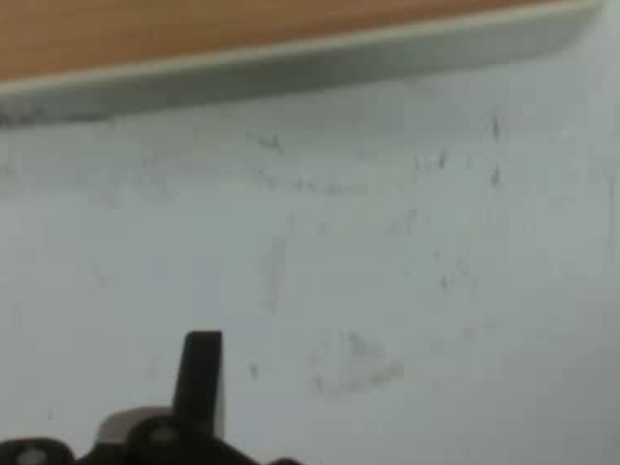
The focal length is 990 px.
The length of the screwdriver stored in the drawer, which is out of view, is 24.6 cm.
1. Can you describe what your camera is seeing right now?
I see a blurry, pale surface covered in dark scuffs and smudges, with a wood-coloured panel with a light edge across the top and part of a black gripper at the lower left.
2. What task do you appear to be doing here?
No clear task can be made out, as my gripper is just near a scuffed, pale surface with no object visibly being handled.
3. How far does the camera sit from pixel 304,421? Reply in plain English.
About 366 mm from the camera.
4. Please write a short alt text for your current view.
A scuffed pale surface below a wood-toned panel, with a dark gripper in the corner.
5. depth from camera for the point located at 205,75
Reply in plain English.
360 mm, roughly.
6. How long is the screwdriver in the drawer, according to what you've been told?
The screwdriver is 24.6 cm long.
